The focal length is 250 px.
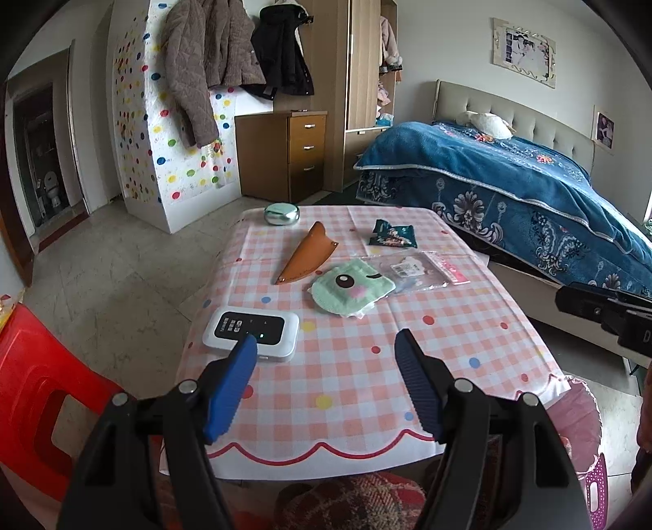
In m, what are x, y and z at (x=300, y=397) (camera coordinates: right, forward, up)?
(-0.021, 0.200, -0.106)

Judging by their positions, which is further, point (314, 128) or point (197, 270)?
point (314, 128)

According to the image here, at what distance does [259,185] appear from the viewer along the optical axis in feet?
5.017

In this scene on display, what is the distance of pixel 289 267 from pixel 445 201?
1.640 ft

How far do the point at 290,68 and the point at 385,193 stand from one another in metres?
1.239

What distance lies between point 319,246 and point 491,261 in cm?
57.4

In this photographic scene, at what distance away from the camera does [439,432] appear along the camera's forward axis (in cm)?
5.9

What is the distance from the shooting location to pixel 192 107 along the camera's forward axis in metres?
0.878

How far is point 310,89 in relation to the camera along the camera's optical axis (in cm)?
131.9

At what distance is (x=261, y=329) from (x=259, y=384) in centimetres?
5.5

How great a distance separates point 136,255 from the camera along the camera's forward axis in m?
1.109

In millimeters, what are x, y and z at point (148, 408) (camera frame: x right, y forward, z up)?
(-61, 62, -46)

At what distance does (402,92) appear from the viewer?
1978 millimetres

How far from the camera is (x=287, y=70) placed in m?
1.184

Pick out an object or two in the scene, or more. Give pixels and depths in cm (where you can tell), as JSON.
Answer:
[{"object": "clear packet", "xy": [424, 270]}, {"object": "green pouch", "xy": [350, 287], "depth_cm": 29.7}]

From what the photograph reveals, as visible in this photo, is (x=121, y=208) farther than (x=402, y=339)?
Yes

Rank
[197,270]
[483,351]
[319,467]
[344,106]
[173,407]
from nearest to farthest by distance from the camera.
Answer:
[173,407] → [319,467] → [483,351] → [197,270] → [344,106]

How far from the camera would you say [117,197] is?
6.387 ft
